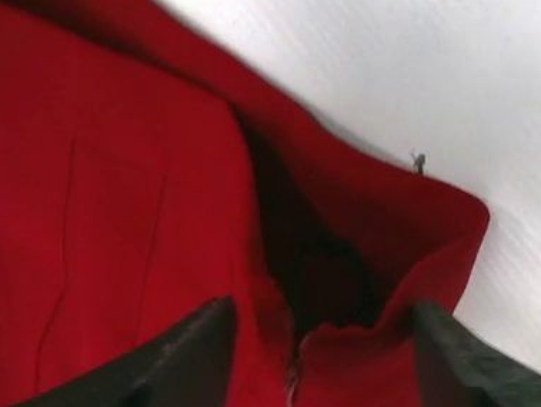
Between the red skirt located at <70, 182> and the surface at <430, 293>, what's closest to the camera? Pretty sure it's the surface at <430, 293>.
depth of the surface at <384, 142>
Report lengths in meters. Estimated at 0.183 meters.
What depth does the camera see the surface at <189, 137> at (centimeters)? 20.2 centimeters, roughly.
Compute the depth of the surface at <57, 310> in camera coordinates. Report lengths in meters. The surface at <57, 310> sits about 0.264 meters away.
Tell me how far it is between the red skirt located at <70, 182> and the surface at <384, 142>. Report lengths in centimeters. It comes to 12.5 centimeters.
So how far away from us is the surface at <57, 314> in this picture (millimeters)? Looks like 265 millimeters.
